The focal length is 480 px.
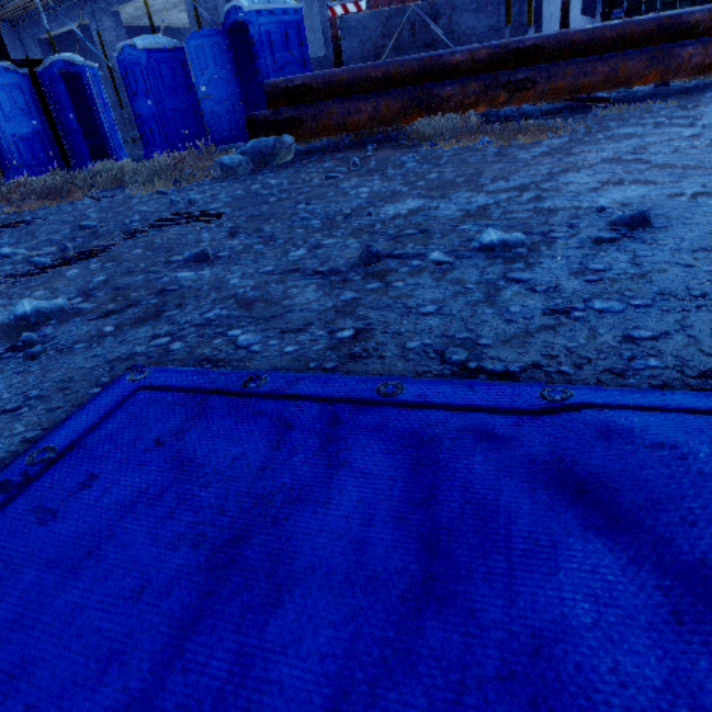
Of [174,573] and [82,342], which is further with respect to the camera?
[82,342]

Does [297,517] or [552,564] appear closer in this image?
[552,564]

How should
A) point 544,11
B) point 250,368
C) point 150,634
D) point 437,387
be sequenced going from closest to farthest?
point 150,634 → point 437,387 → point 250,368 → point 544,11

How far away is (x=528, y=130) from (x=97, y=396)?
5346 millimetres

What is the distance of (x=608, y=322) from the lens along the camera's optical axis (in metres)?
1.43

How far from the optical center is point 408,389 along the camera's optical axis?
122 cm

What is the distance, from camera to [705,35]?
6878 millimetres

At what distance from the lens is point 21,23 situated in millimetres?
14869

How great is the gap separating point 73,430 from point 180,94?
11.7 metres

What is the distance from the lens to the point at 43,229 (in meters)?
4.78

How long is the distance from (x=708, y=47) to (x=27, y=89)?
13.0 m

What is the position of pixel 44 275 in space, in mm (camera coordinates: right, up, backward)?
(-1892, 490, -2871)

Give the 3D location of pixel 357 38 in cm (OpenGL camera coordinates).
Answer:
(2, 699, -1044)

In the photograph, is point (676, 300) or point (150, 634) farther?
point (676, 300)

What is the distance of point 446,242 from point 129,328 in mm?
1480

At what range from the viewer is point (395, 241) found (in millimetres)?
2514

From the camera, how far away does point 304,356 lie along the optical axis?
1504mm

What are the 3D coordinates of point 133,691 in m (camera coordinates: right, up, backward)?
(-0.31, -0.46, -0.67)

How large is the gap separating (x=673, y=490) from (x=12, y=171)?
543 inches

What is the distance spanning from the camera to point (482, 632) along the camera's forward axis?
68 cm

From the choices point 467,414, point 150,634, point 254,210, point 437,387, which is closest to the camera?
point 150,634

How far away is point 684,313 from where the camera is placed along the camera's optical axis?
4.64 feet

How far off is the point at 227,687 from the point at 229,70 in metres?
10.2
